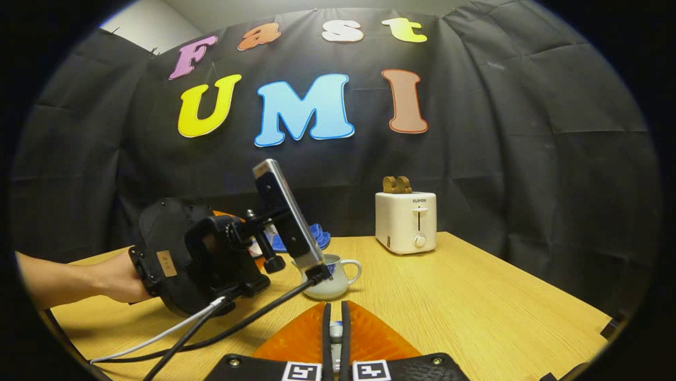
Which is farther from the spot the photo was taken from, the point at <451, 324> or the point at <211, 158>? the point at <211, 158>
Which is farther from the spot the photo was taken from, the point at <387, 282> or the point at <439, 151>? the point at <439, 151>
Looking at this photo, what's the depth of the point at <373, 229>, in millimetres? 736 mm
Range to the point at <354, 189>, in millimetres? 733 mm
